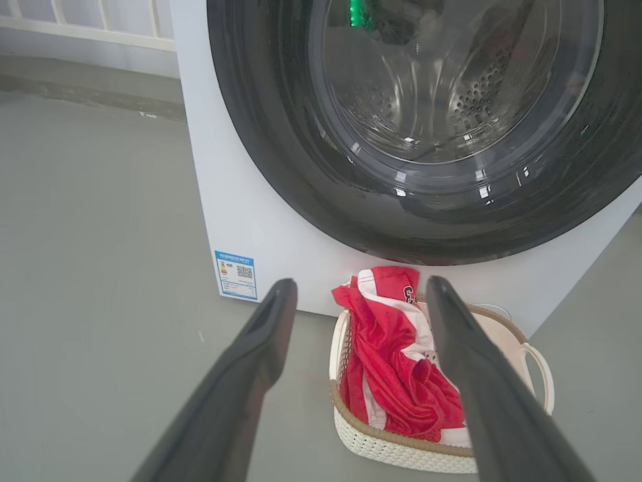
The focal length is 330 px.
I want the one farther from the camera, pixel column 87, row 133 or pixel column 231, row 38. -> Pixel column 87, row 133
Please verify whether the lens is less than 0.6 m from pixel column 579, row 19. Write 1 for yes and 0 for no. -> 1
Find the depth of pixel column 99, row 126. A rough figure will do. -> 1.32 m
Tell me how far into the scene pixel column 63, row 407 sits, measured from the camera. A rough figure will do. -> 0.53 m
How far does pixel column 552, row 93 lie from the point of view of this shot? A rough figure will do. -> 0.34 m
